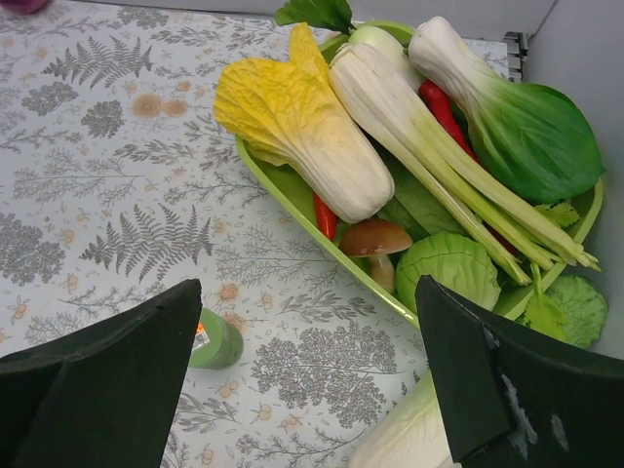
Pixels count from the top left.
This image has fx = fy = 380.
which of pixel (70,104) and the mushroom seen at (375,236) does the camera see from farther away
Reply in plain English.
Between the mushroom seen at (375,236) and pixel (70,104), the one that lies farther from the camera is pixel (70,104).
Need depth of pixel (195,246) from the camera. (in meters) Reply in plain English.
From where the picture was taken, pixel (195,246) is about 0.454 metres away.
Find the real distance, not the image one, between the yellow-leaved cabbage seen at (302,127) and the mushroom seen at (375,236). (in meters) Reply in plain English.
Measured point to point, the yellow-leaved cabbage seen at (302,127) and the mushroom seen at (375,236) are 0.129 metres apart.
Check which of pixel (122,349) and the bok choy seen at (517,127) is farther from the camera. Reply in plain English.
Of the pair pixel (122,349) and the bok choy seen at (517,127), the one farther out is the bok choy seen at (517,127).
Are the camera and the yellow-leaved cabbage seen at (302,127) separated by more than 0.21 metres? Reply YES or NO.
YES
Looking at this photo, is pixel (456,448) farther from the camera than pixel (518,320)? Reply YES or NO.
NO
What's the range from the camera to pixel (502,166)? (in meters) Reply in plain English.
The z-distance from the camera to pixel (502,166) is 0.384 metres.
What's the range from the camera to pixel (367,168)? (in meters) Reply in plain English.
Measured from the camera, pixel (367,168) is 0.381 metres away.
